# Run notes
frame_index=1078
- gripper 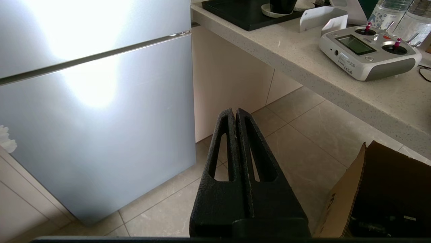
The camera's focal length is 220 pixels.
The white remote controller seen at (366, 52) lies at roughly 0.471m from the camera.
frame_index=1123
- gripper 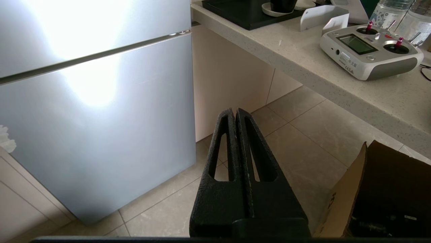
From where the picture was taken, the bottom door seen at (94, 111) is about 0.699m away.
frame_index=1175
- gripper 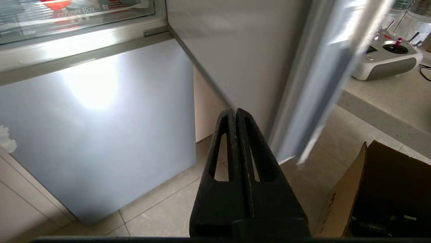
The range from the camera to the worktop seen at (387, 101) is 0.421m.
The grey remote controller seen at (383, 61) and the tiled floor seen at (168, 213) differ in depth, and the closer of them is the grey remote controller.
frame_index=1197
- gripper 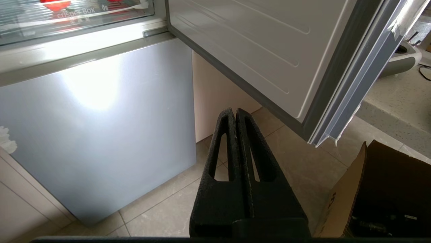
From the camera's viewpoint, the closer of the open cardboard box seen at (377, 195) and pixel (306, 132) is pixel (306, 132).
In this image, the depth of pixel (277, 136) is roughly 1.445m.
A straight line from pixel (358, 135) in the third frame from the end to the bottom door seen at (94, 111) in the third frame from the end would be 1.533m long.
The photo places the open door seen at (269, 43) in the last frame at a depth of 0.407m.
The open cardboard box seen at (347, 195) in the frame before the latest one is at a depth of 0.869m.
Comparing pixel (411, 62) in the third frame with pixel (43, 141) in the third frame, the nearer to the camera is pixel (411, 62) in the third frame.
